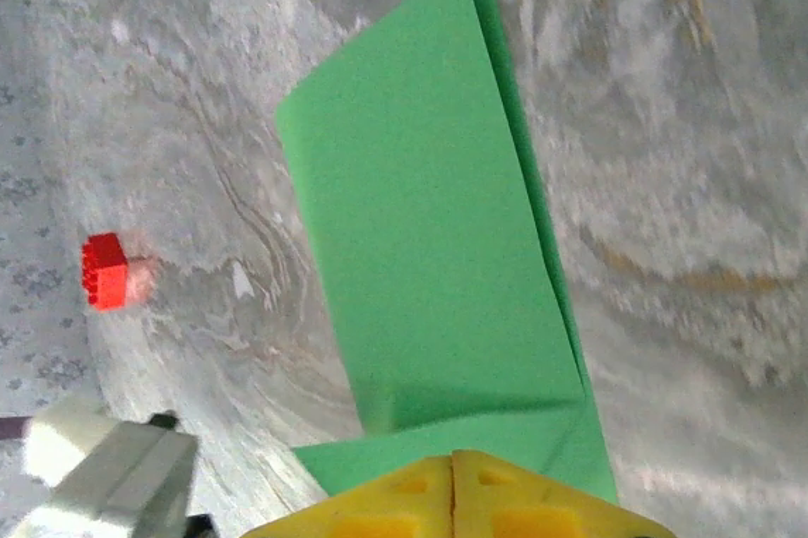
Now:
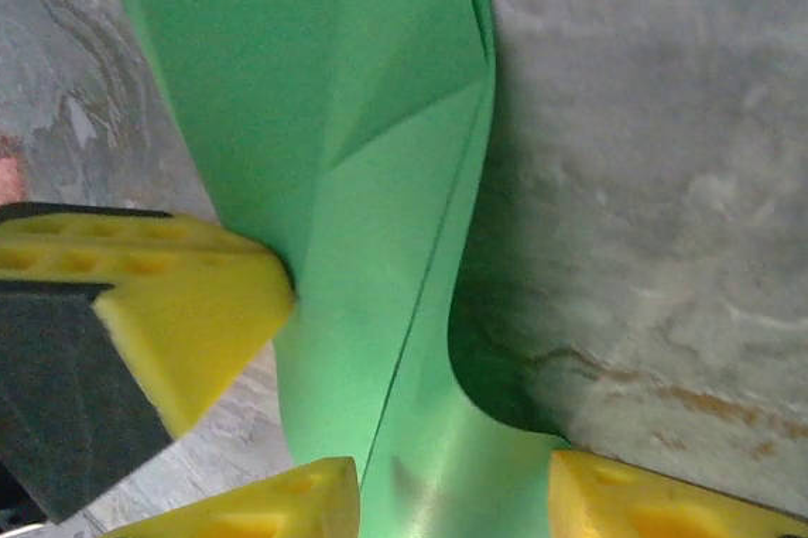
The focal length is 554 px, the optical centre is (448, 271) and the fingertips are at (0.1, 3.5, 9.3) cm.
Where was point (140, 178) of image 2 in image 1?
[287, 338]
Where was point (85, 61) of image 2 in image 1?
[257, 247]
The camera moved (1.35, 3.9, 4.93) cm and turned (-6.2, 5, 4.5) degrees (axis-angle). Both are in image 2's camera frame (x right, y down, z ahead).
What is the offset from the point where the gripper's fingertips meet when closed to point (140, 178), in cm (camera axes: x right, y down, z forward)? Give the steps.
Same point in image 1: (287, 338)
Lens distortion: small
With the camera's turn undone = (287, 338) rotated by (6.2, -5, -4.5) degrees = (238, 293)
Shift in y = 293 − 178 = 115 px
Pixels from centre = 293 − 271 = 22 px
Depth = (focal length × move down − pixels from centre × move ahead) / shift = (554 × 3.9 − 22 × 4.93) / 115 = (2160.6 − 108.46) / 115 = 2052.14 / 115 = 17.8 cm
Right of the camera = (x − centre x) × depth / focal length = (140 − 448) × 17.8 / 554 = -9.9 cm
Down from the camera = (y − centre y) × depth / focal length = (178 − 271) × 17.8 / 554 = -3.0 cm
Offset = (right, down, depth) − fingertips = (-9.9, -3.0, 17.8) − (0.1, 3.5, 9.3) = (-10.0, -6.5, 8.5) cm
Between the fingers? no
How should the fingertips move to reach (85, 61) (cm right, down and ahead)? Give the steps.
Same point in image 1: (257, 247)
Lens distortion: small
With the camera's turn undone = (257, 247) rotated by (6.2, -5, -4.5) degrees = (195, 202)
Shift in y = 202 − 61 = 141 px
Pixels from centre = 202 − 271 = -69 px
Depth = (focal length × move down − pixels from centre × move ahead) / shift = (554 × 3.9 − (-69) × 4.93) / 141 = (2160.6 − (-340.17)) / 141 = 2500.77 / 141 = 17.7 cm
Right of the camera ≈ -11.8 cm
Down from the camera ≈ -6.8 cm
Offset = (right, down, depth) − fingertips = (-11.8, -6.8, 17.7) − (0.1, 3.5, 9.3) = (-11.9, -10.3, 8.4) cm
Between the fingers? no
